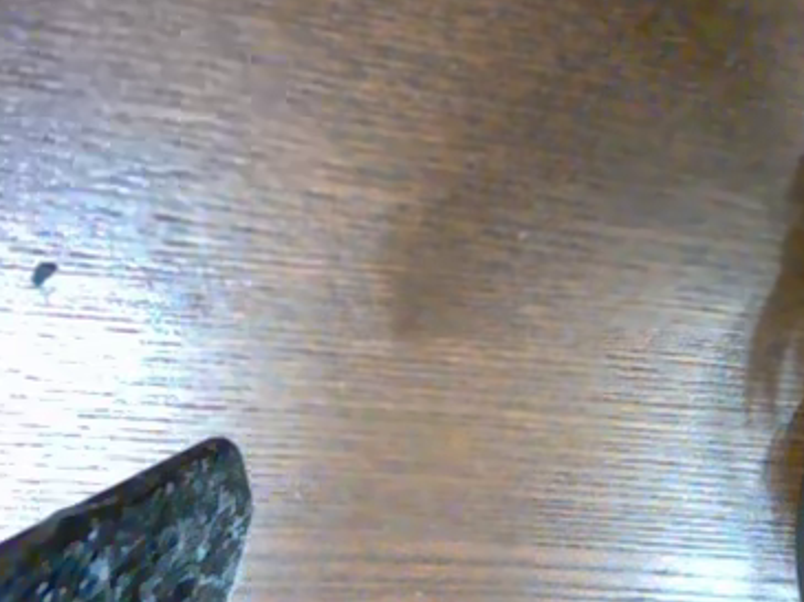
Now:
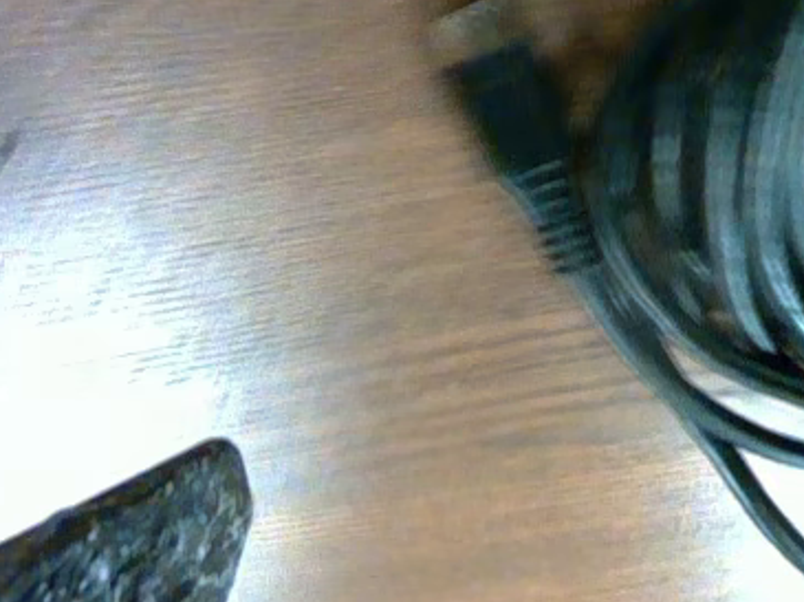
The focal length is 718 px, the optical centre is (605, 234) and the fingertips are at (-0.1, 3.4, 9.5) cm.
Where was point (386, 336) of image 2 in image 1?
[362, 532]
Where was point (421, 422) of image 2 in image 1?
out of view
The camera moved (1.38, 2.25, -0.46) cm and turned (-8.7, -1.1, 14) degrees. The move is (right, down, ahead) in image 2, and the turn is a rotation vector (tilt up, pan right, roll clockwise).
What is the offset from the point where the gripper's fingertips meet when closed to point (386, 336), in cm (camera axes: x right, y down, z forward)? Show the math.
Same point in image 1: (362, 532)
Lens distortion: small
Without the rotation = (362, 532) rotated by (8.7, 1.1, -14) degrees = (451, 455)
Parallax in y = 455 - 336 = 119 px
Pixels from centre = 455 - 234 = 221 px
Depth = (focal length · move down - pixels from centre · move ahead) / parallax = (718 · 2.25 - 221 · (-0.46)) / 119 = (1615.5 - (-101.66)) / 119 = 1717.16 / 119 = 14.4 cm
Right of the camera = (x - centre x) · depth / focal length = (386 - 605) · 14.4 / 718 = -4.4 cm
Down from the camera = (y - centre y) · depth / focal length = (336 - 234) · 14.4 / 718 = 2.0 cm
Offset = (right, down, depth) - fingertips = (-4.4, 2.0, 14.4) - (-0.1, 3.4, 9.5) = (-4.3, -1.4, 4.9) cm
Between the fingers? no
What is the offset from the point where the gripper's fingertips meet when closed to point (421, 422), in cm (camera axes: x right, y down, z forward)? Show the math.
Same point in image 1: out of view, so can't triangulate
Estimated depth ≈ 15.6 cm
Right of the camera = (x - centre x) · depth / focal length = (421 - 605) · 15.6 / 718 = -4.0 cm
Down from the camera = (y - centre y) · depth / focal length = (422 - 234) · 15.6 / 718 = 4.1 cm
Offset = (right, down, depth) - fingertips = (-4.0, 4.1, 15.6) - (-0.1, 3.4, 9.5) = (-3.9, 0.7, 6.1) cm
Between the fingers? no
